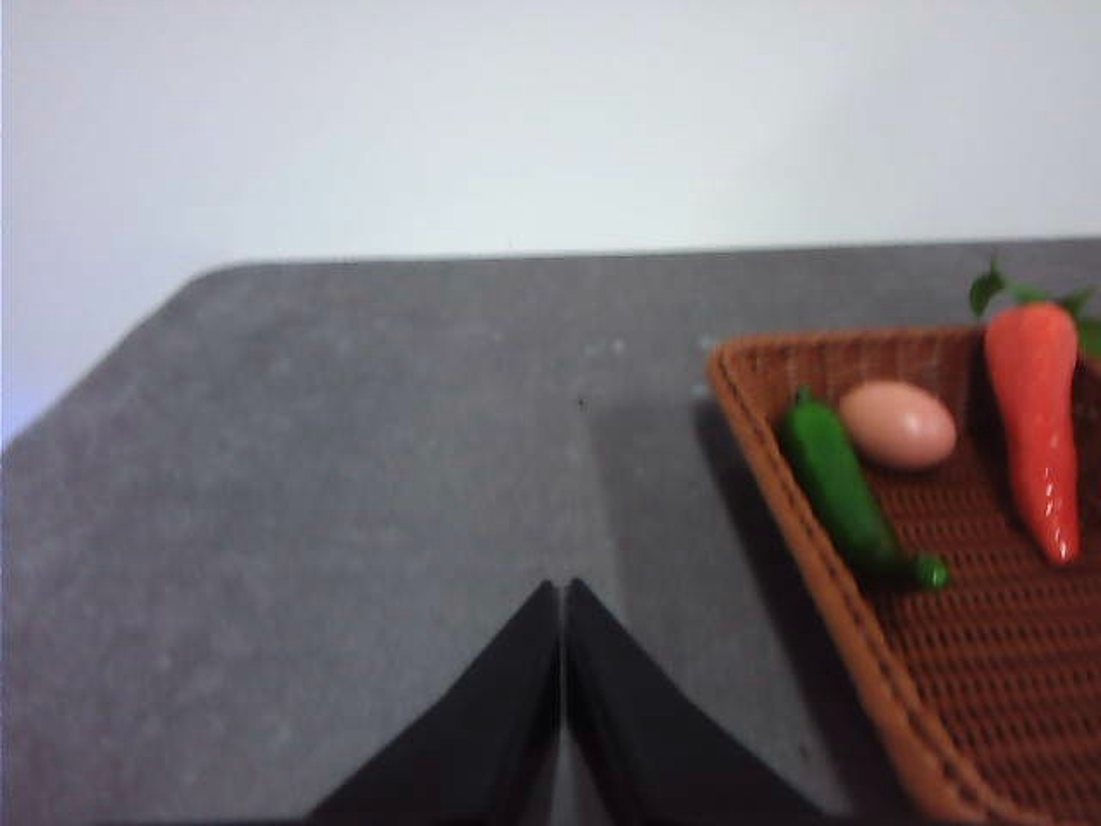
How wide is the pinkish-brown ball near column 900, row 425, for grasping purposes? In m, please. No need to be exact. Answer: 0.05
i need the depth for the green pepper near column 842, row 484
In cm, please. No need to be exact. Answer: 36
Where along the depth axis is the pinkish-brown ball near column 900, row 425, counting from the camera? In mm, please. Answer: 386
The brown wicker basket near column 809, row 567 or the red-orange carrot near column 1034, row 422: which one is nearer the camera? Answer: brown wicker basket
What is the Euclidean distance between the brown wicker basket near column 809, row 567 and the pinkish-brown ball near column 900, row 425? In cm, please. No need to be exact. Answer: 14
